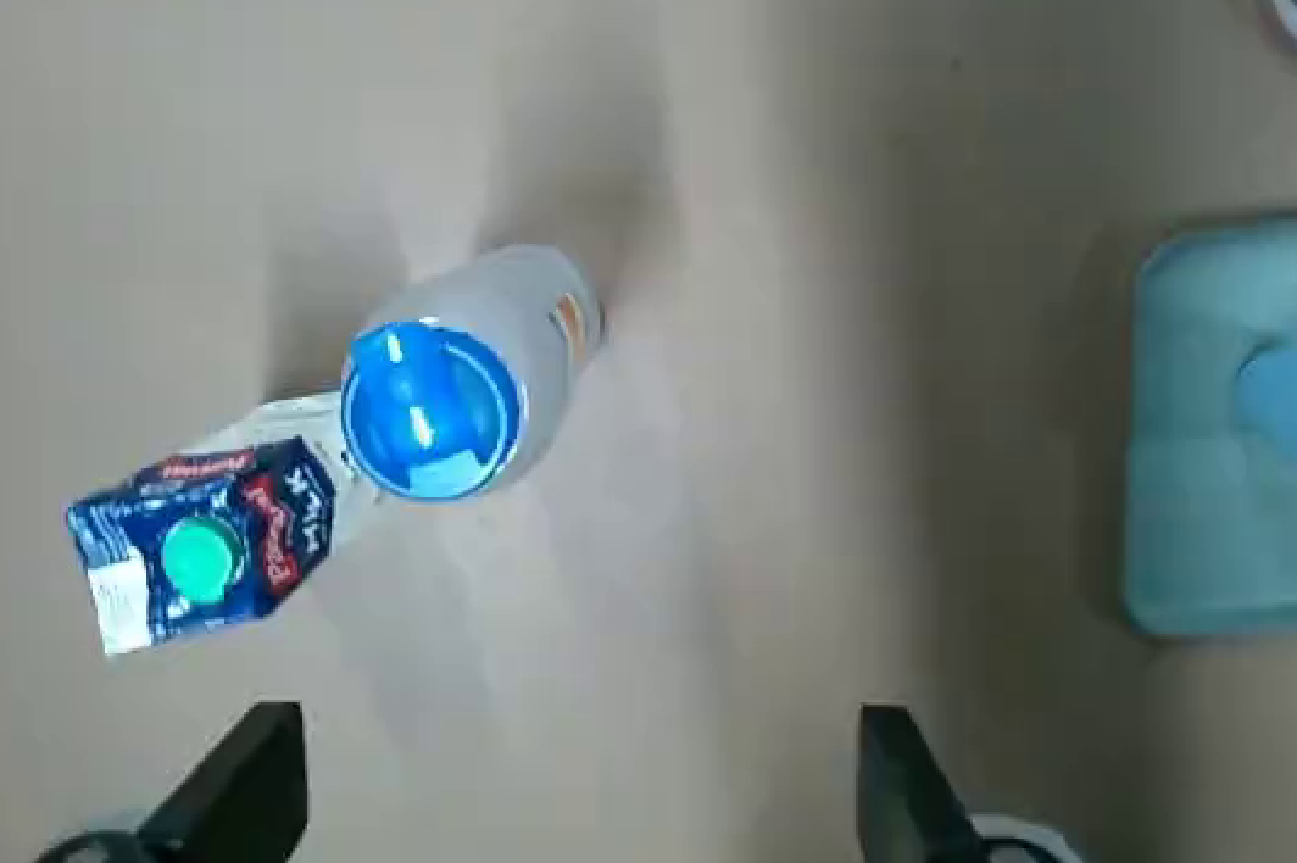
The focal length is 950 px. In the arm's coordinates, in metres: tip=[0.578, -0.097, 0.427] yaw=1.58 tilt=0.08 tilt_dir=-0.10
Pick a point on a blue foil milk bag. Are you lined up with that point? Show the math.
Blue foil milk bag: pixel (198, 544)
Where the gripper would land: (642, 352)
Offset right in the picture ≈ -0.190 m
Offset up in the picture ≈ -0.056 m
Picture right, in the arm's axes = (cos(yaw), sin(yaw)) = (cos(1.58), sin(1.58)) = (-0.009, 1.000)
Picture up, in the arm's axes = (-sin(yaw), cos(yaw)) = (-1.000, -0.009)
Move = offset right × picture right + offset up × picture up = -0.190 × (-0.009, 1.000) + (-0.056) × (-1.000, -0.009) = (0.058, -0.189) m
New position = tip + move = (0.578, -0.097) + (0.058, -0.189) = (0.636, -0.286) m
Distance to move = √(0.058² + (-0.189)²) = 0.198 m
Lined up (within 0.02 m)? 0.198 ≥ 0.02, so no
